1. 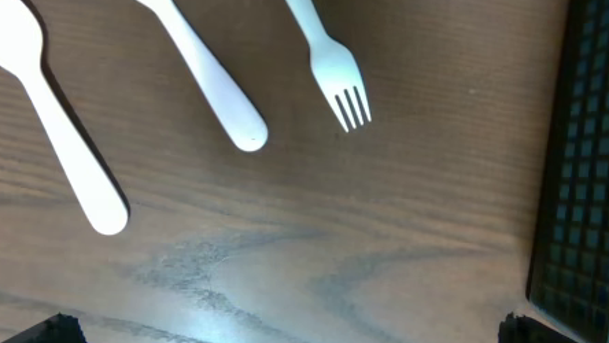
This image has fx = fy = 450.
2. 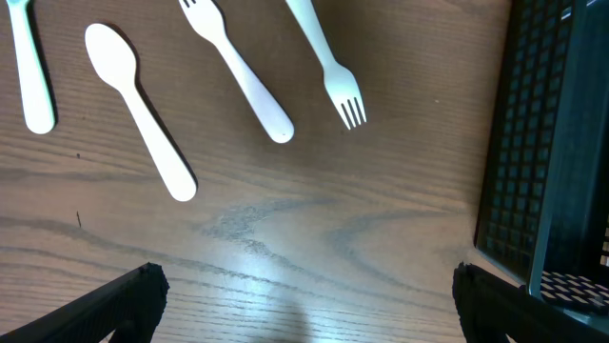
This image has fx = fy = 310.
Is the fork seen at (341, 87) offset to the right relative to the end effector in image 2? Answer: Yes
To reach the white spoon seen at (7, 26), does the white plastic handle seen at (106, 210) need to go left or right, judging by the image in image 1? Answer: Left
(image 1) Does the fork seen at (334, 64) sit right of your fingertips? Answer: Yes
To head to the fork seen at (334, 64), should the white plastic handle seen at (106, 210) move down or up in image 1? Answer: Up
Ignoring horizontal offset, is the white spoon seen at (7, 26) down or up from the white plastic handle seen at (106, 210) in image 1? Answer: Up
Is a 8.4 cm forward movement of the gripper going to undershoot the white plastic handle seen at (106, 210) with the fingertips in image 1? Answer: Yes
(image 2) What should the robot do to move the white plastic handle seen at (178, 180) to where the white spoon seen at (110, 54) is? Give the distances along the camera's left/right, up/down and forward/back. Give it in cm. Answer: Left 5.6 cm, up 10.7 cm, back 0.6 cm
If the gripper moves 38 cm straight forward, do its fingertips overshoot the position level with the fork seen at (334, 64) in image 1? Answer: Yes
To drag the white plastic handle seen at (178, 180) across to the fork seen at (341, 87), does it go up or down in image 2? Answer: Up
